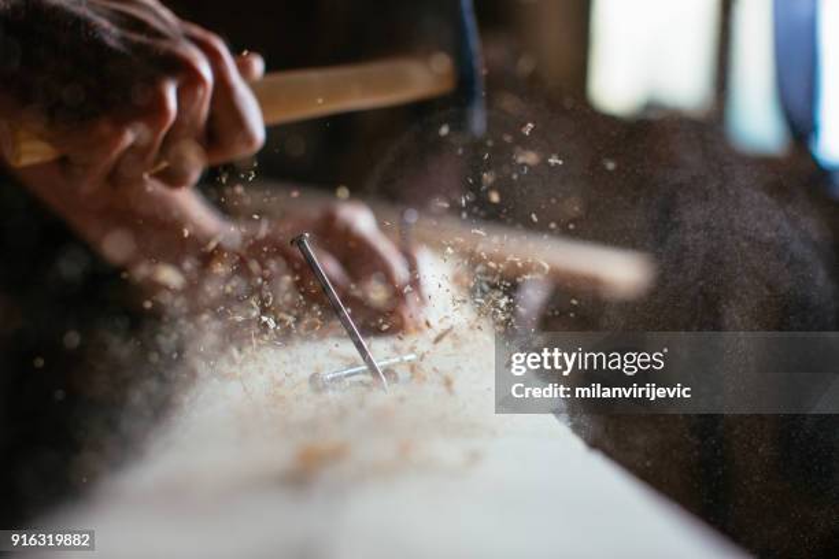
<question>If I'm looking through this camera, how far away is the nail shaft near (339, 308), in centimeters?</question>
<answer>53.5 centimeters</answer>
